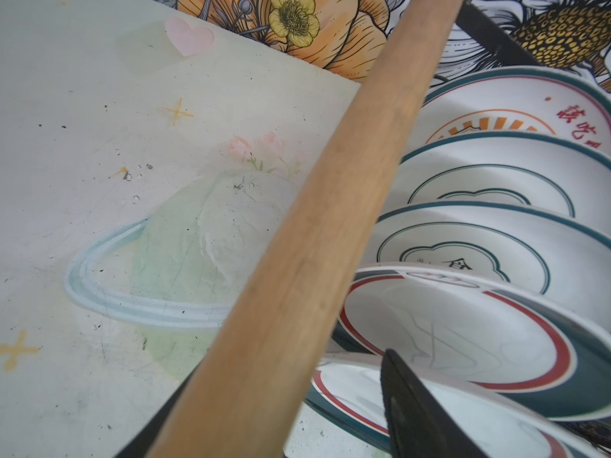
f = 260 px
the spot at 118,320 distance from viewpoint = 20 cm
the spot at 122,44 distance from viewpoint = 26 cm
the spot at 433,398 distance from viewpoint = 7 cm
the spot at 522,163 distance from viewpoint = 17 cm
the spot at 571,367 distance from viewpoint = 13 cm
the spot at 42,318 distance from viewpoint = 19 cm
